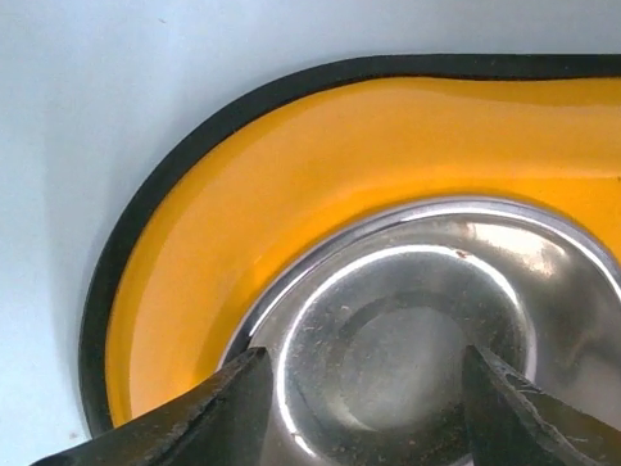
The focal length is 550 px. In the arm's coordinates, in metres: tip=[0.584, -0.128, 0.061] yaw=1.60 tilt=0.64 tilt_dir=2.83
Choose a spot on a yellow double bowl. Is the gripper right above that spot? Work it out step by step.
Yellow double bowl: at (375, 144)
Going straight down, the gripper lands at: (339, 326)
Error right in the image ≈ 0.007 m
Error up in the image ≈ 0.055 m
Image right, in the arm's axes = (cos(yaw), sin(yaw)) = (cos(1.60), sin(1.60)) = (-0.029, 1.000)
Image up, in the arm's axes = (-sin(yaw), cos(yaw)) = (-1.000, -0.029)
Move = error right * image right + error up * image up = 0.007 * (-0.029, 1.000) + 0.055 * (-1.000, -0.029) = (-0.055, 0.005) m
Target = tip + move = (0.584, -0.128) + (-0.055, 0.005) = (0.529, -0.123) m
Distance to move = sqrt((-0.055)^2 + 0.005^2) = 0.055 m
Lined up (within 0.02 m)? 0.055 >= 0.02, so no
